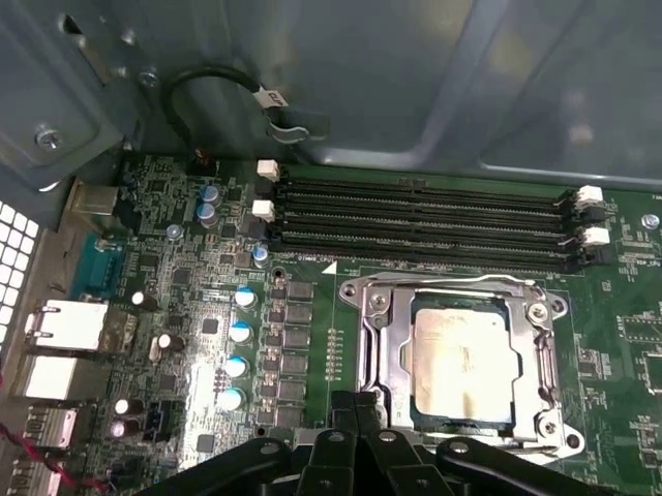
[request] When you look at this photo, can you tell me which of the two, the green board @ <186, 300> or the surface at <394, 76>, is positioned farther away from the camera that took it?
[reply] The green board @ <186, 300>
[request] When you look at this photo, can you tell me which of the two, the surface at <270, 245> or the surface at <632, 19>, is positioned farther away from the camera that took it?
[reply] The surface at <270, 245>
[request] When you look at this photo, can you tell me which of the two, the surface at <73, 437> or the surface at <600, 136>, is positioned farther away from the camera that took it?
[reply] The surface at <600, 136>
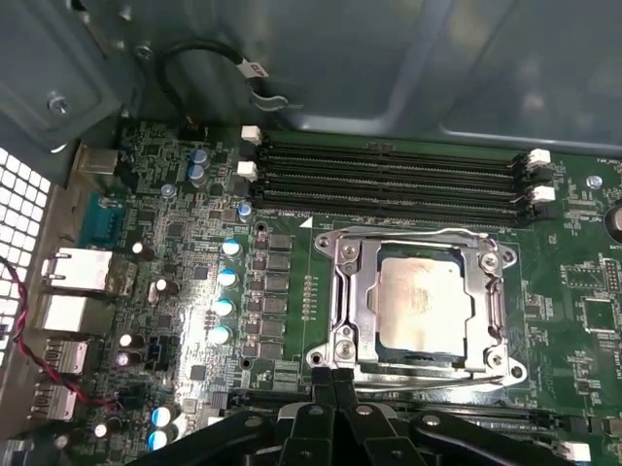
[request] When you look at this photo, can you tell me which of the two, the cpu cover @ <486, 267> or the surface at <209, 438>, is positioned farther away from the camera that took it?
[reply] The cpu cover @ <486, 267>
